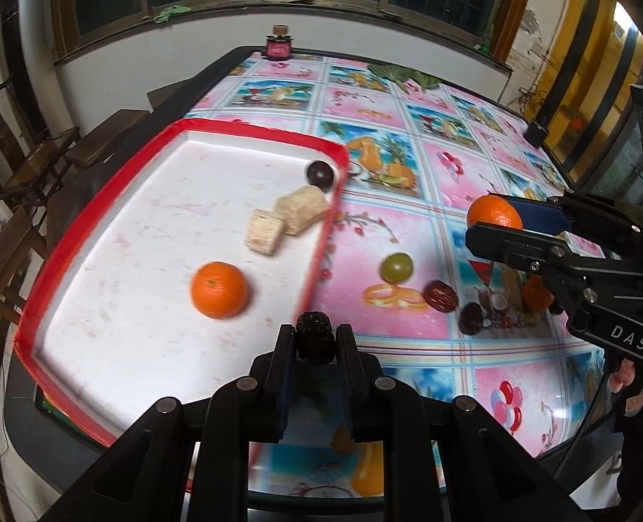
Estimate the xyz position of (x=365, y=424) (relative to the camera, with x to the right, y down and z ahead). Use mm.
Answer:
(13, 49, 68)

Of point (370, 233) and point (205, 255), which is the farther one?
point (370, 233)

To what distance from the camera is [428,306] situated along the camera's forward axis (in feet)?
0.65

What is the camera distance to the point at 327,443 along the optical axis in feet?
0.45

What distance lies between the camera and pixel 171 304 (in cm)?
16.5

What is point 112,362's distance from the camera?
0.13m

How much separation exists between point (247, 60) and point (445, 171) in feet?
1.67

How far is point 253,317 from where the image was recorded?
171 millimetres

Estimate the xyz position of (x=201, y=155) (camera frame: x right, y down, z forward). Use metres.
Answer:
(-0.132, -0.117, 0.257)

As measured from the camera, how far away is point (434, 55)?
3.184 ft

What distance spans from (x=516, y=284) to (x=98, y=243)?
41.2 cm

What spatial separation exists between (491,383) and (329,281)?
0.522 ft

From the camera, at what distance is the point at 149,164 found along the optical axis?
0.748 ft

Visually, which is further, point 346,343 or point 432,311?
point 432,311

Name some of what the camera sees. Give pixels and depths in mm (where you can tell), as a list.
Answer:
- green grape (397, 266): 195 mm
- dark round fruit (319, 173): 230 mm
- worktop (458, 187): 291 mm
- red-edged tray (319, 243)

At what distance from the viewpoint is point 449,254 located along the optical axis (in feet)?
0.76

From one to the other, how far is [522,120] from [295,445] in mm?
910

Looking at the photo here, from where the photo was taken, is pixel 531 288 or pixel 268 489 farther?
pixel 531 288
